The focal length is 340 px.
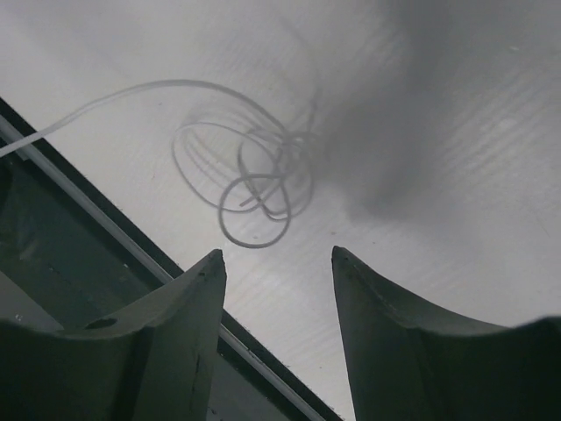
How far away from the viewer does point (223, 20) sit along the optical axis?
0.14m

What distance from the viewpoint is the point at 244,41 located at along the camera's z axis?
0.14 m

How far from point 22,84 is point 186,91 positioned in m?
0.11

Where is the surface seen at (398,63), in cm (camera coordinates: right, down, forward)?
(4.4, -5.7, 12.7)

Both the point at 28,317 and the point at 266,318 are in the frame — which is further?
the point at 28,317

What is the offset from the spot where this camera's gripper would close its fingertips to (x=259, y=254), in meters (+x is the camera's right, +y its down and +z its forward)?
(-0.011, 0.005, 0.045)

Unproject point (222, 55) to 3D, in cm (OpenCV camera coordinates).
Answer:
(-2.6, -7.0, 14.9)

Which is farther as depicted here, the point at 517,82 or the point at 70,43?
the point at 70,43

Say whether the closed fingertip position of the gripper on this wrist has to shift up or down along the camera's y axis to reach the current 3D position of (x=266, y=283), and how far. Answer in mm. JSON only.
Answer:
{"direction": "down", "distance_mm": 23}

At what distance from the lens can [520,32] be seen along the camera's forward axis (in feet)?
0.36

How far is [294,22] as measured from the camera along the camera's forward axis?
133 mm

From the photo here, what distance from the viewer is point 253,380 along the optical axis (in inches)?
9.95

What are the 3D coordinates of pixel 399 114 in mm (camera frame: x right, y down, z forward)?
(47, -40, 135)

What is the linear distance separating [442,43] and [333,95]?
0.140 feet

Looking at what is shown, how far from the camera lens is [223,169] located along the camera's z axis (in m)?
0.18

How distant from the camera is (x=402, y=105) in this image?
0.13m

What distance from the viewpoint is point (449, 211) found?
146mm

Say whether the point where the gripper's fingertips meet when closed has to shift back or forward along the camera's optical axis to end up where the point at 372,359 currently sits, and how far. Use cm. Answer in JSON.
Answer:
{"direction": "back", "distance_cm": 6.2}

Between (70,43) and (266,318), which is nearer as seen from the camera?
(70,43)

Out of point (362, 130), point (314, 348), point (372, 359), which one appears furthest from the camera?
point (314, 348)

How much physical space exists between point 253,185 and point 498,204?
4.30 inches

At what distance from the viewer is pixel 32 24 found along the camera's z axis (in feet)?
0.58

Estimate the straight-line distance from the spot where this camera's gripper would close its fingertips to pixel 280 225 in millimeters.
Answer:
33

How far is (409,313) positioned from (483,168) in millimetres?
85

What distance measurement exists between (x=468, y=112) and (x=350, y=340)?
0.09 metres

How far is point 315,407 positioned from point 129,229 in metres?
0.18

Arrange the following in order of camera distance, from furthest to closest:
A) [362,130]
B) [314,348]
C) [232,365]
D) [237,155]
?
1. [232,365]
2. [314,348]
3. [237,155]
4. [362,130]
